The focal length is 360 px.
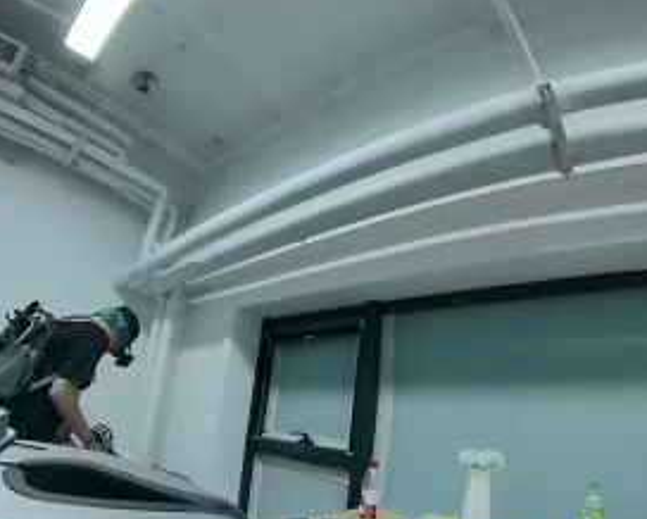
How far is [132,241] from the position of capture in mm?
2889

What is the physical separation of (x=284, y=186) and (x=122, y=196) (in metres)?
2.020

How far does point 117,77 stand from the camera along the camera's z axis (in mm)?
2520

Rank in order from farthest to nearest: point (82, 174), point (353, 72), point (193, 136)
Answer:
1. point (193, 136)
2. point (82, 174)
3. point (353, 72)

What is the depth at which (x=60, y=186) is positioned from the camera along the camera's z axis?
247.6 cm

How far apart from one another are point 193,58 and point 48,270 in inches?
71.68

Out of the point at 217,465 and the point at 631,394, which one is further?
the point at 217,465

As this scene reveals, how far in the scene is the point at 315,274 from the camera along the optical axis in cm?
207.2

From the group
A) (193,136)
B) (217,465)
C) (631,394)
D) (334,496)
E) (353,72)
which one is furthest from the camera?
(193,136)

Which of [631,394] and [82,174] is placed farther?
[82,174]

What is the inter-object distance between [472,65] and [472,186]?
1.005m

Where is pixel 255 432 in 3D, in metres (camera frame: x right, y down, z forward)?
(-0.473, 1.164, 2.221)

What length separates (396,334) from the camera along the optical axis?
1.968 meters

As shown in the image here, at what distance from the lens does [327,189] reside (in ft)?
4.914

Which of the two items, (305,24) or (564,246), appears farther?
(305,24)

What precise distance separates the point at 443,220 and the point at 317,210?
0.576 m

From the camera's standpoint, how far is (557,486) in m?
1.127

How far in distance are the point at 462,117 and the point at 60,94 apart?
280.7 centimetres

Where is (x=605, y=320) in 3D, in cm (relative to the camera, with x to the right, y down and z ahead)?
(123.3, 20.5, 131.8)

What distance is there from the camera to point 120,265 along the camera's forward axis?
2753 millimetres

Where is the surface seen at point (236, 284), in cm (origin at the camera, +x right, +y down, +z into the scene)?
(-63.1, 16.9, 257.1)

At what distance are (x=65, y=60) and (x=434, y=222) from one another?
9.587ft

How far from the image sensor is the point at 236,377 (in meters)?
2.282
